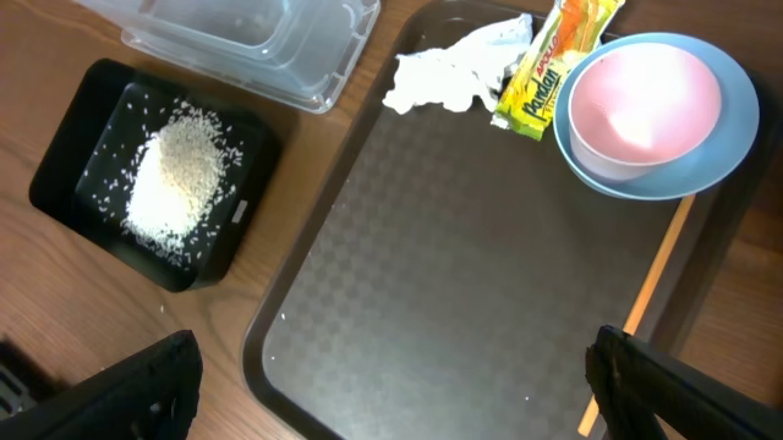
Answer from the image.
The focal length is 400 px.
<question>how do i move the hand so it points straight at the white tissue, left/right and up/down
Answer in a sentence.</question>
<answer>To center the white tissue on the tool axis, the gripper moves 5.6 cm to the right and 4.3 cm up.</answer>
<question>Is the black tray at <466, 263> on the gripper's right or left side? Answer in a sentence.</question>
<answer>Aligning the TCP with the black tray at <466, 263> requires a shift to the right.</answer>
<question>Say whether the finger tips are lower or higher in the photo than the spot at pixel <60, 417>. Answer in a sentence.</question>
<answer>In the photo, the finger tips appear higher than the spot at pixel <60, 417>.</answer>
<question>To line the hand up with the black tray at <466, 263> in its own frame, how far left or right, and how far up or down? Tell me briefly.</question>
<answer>You'd move 6.3 cm to the right and 9.8 cm down.</answer>
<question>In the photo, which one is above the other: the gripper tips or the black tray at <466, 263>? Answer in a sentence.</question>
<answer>The black tray at <466, 263> appears above the gripper tips in the photo.</answer>
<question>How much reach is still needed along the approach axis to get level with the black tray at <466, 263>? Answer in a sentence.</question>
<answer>The forward offset of the black tray at <466, 263> from the gripper's fingertips along the approach axis is 21.1 cm.</answer>
